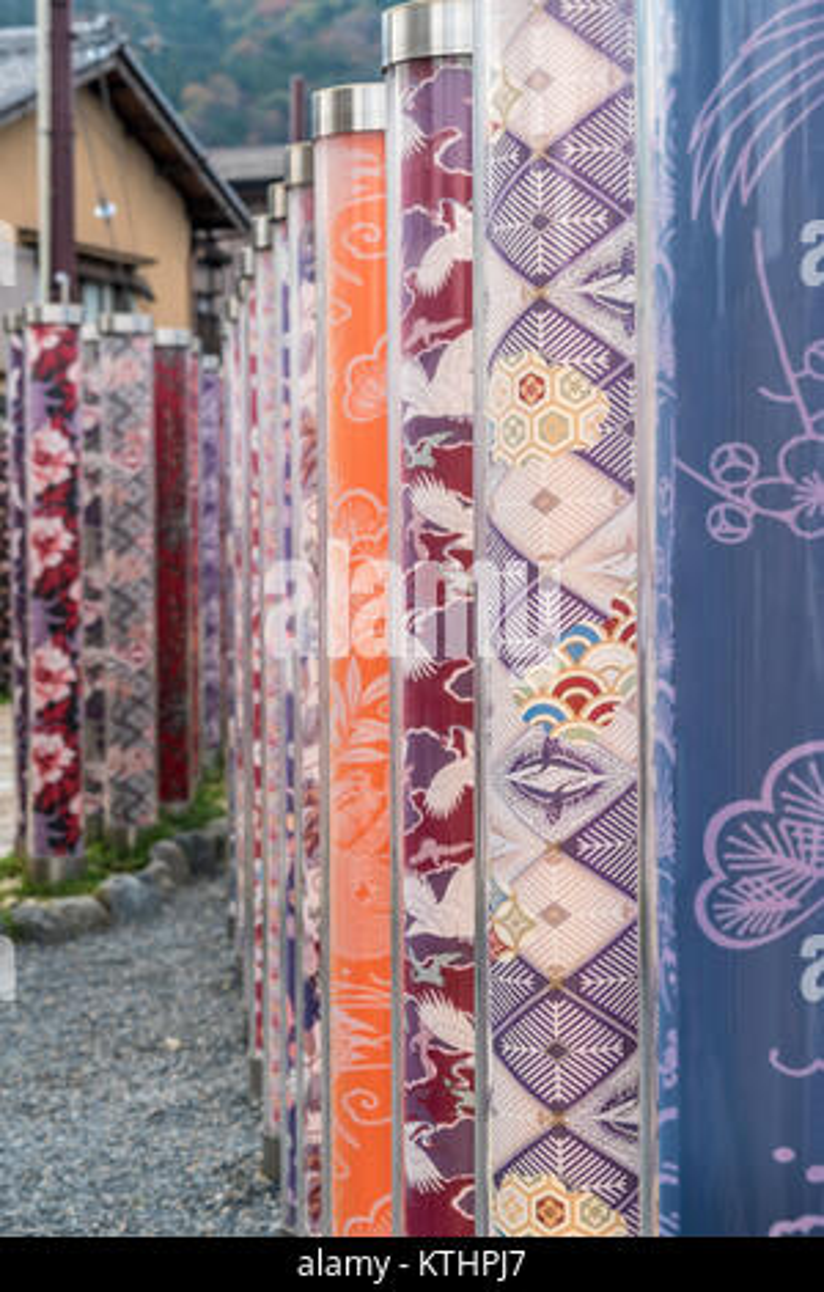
Q1. How far off is the acrylic cylinder at pixel 355,663 from whoever took this picture, in meters? No need to be exact. Format: JSON
A1. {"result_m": 3.9}

